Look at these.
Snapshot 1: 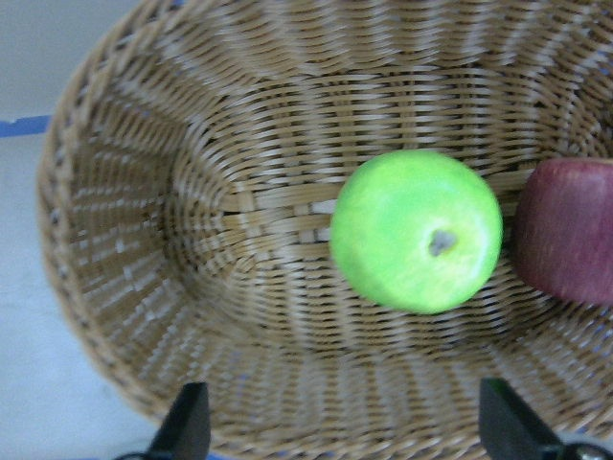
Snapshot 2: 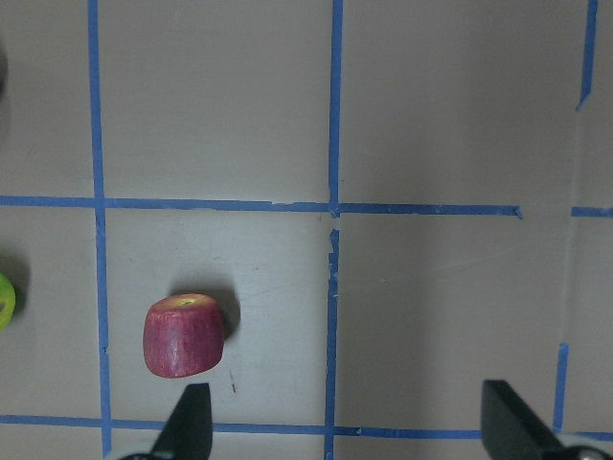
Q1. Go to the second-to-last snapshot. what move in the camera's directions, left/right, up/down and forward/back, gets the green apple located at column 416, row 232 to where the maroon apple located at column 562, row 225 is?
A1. right: 70 millimeters; up: 3 millimeters; forward: 15 millimeters

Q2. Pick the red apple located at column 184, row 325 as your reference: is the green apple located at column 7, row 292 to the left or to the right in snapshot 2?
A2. left

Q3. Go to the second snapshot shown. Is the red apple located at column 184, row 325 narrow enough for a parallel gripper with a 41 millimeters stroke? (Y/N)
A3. N

